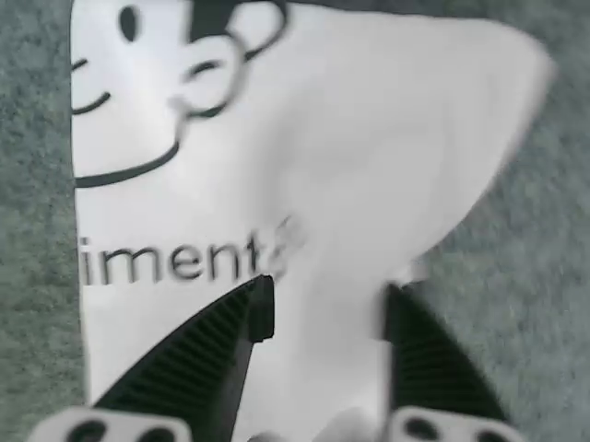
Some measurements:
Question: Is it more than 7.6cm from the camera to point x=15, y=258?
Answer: Yes.

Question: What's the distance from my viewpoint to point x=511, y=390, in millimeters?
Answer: Measured from the camera, point x=511, y=390 is 203mm away.

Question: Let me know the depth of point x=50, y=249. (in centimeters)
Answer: The camera is separated from point x=50, y=249 by 17.1cm.

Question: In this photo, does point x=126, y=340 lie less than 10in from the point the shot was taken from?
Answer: Yes.

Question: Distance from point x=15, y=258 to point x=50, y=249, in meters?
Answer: The estimated distance from point x=15, y=258 to point x=50, y=249 is 0.015m.

